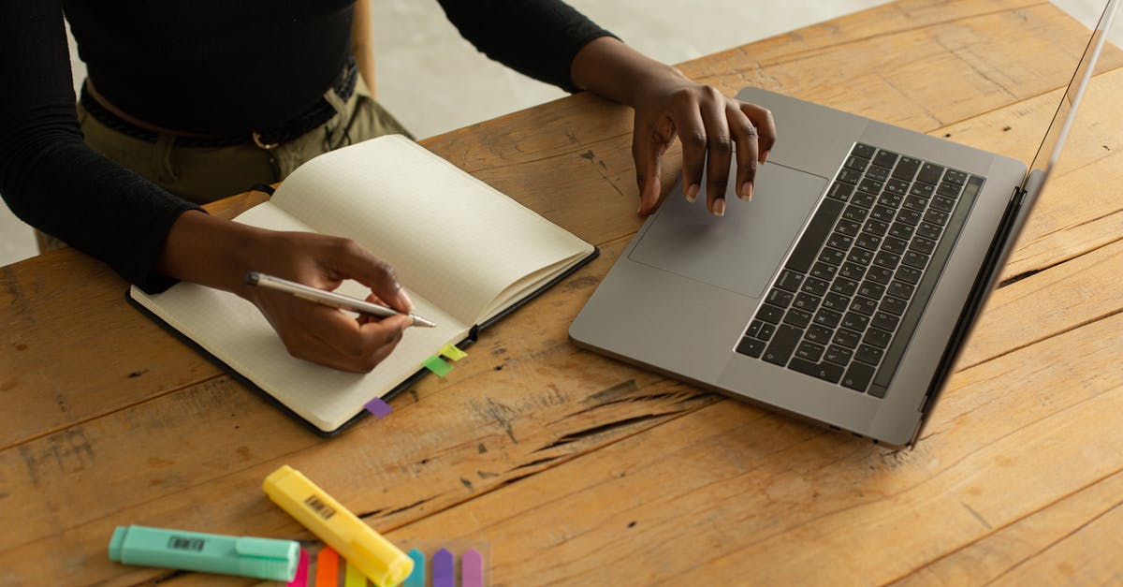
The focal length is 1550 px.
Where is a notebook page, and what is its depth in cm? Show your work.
Pixel: (269, 354)
Edge pixels: (131, 294), (415, 371)
Apparent size = sqrt((415 - 131)^2 + (371 - 294)^2) = 294 px
True size ≈ 20.1 cm
Distance from the camera = focal length * true size / apparent size = 1550 * 20.1 / 294 = 106.0 cm
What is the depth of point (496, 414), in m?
1.042
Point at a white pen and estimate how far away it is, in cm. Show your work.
Pixel: (327, 298)
Edge pixels: (246, 275), (434, 325)
Apparent size = sqrt((434 - 246)^2 + (325 - 275)^2) = 195 px
True size ≈ 12.6 cm
Distance from the camera = focal length * true size / apparent size = 1550 * 12.6 / 195 = 100.2 cm
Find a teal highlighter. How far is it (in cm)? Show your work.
Pixel: (206, 553)
Edge pixels: (109, 542), (298, 560)
Apparent size = sqrt((298 - 109)^2 + (560 - 542)^2) = 190 px
True size ≈ 11.6 cm
Distance from the camera = focal length * true size / apparent size = 1550 * 11.6 / 190 = 94.6 cm
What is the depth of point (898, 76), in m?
1.359
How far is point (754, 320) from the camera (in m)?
1.095
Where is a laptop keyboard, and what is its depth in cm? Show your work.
Pixel: (863, 271)
Edge pixels: (797, 370), (932, 163)
Apparent size = sqrt((932 - 797)^2 + (370 - 163)^2) = 247 px
True size ≈ 18.1 cm
Distance from the camera = focal length * true size / apparent size = 1550 * 18.1 / 247 = 113.6 cm
